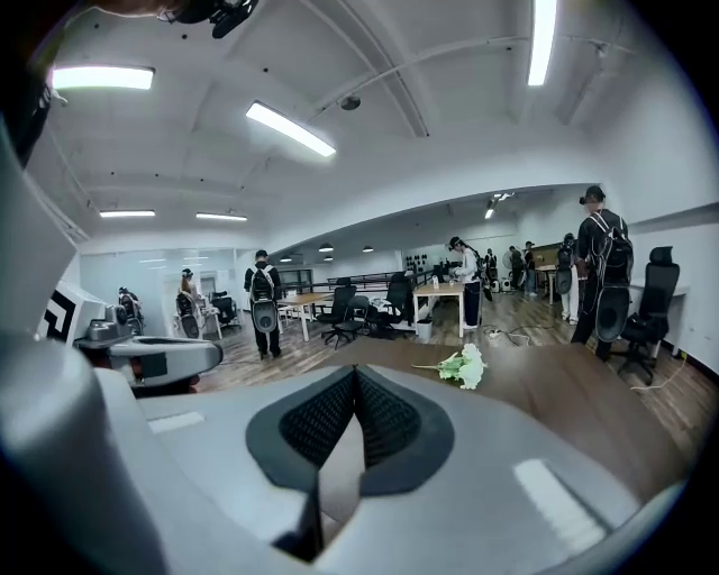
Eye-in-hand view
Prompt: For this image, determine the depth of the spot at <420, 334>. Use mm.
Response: 2685 mm

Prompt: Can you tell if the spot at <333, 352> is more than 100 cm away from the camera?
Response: Yes

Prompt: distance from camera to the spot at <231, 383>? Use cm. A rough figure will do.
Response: 175 cm

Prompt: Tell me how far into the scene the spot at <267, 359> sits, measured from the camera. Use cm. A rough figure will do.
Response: 244 cm

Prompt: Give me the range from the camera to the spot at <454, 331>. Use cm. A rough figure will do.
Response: 267 cm

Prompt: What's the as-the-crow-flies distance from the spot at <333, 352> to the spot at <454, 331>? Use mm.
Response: 2085 mm

